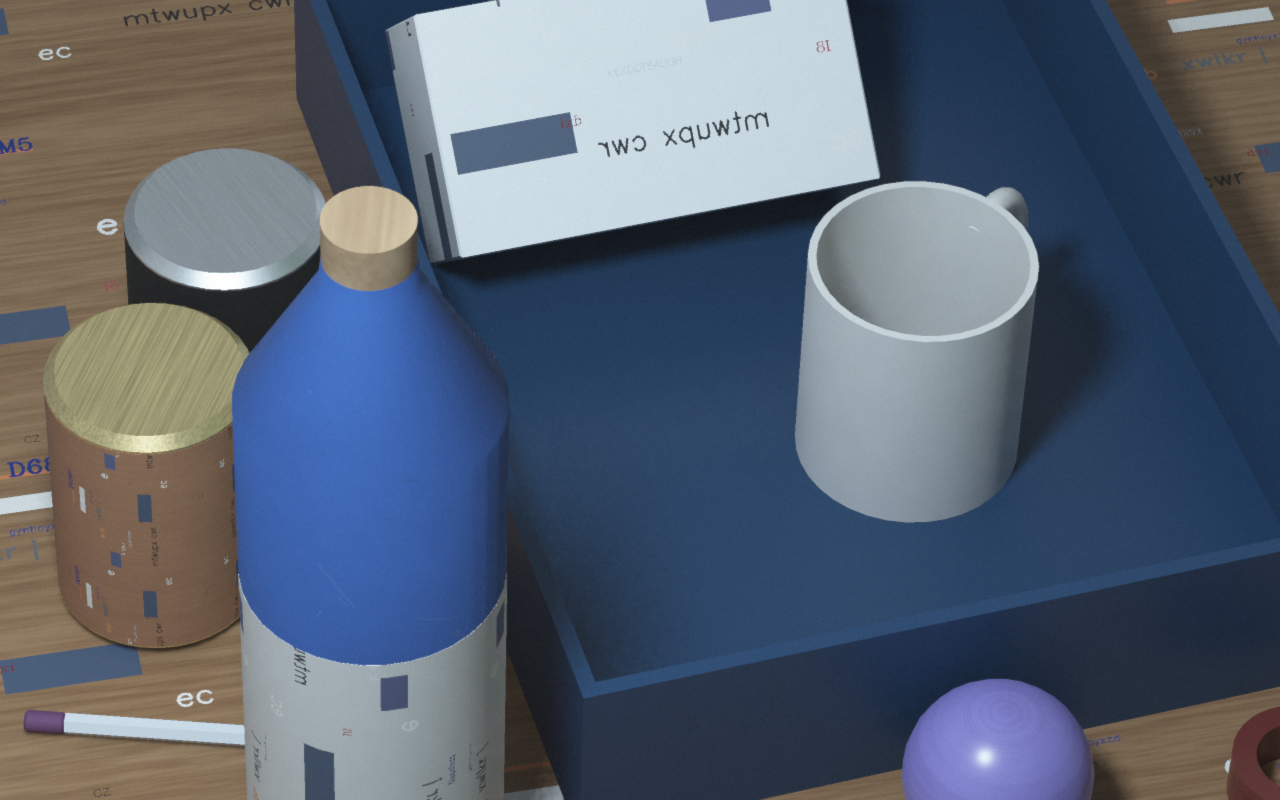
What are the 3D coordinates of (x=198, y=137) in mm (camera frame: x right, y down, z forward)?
(-176, -105, 2064)

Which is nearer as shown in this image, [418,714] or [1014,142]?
[418,714]

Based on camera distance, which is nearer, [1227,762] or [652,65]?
[1227,762]

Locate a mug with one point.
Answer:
(915,392)

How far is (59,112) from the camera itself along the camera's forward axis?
2.071 metres

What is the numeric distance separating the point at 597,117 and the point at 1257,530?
0.294 meters

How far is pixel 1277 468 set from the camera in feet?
6.296

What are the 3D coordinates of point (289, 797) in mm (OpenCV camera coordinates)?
(-117, 133, 1725)

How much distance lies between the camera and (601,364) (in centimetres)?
197.6

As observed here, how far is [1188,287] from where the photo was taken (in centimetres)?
197.6

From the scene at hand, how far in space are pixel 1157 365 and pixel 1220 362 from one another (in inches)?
1.36

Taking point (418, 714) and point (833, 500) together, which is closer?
point (418, 714)

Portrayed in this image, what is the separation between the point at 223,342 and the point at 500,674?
0.615ft

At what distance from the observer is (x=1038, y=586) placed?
74.90 inches

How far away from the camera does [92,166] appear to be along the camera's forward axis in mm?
2050

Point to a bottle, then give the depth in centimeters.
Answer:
[372,529], 161.8 centimeters

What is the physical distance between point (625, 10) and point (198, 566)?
286 mm

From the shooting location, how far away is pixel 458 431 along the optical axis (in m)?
1.614

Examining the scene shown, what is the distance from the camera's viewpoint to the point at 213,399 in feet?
5.932
